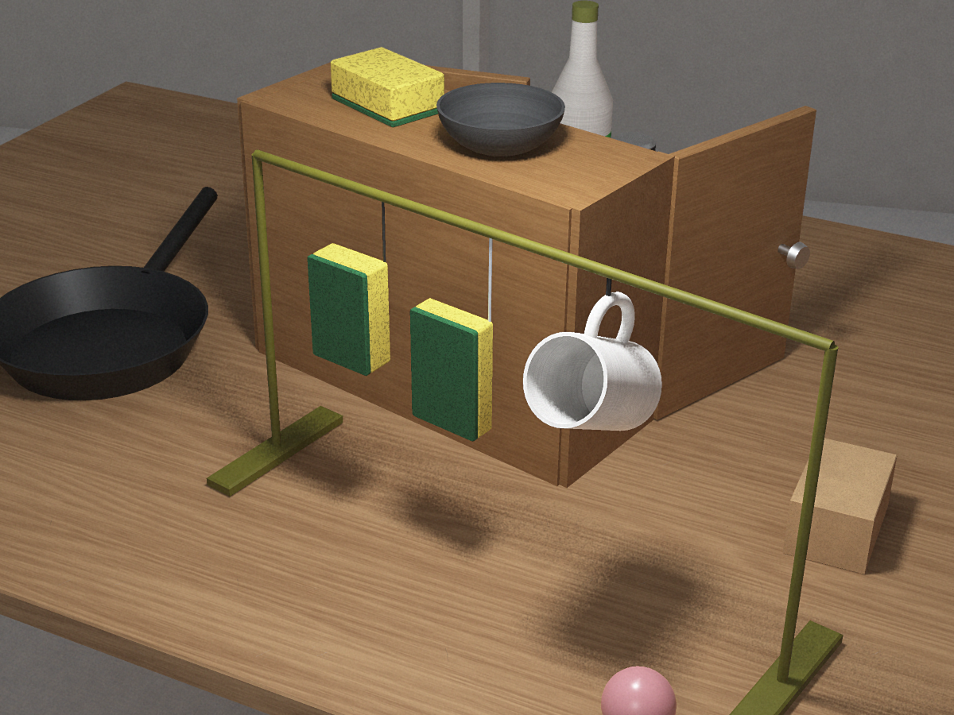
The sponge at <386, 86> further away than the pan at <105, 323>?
No
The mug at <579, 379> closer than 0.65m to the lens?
No
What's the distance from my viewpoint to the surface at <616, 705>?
1.12m
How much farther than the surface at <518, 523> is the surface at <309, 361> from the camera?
0.21m
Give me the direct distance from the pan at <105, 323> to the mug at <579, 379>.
0.69m
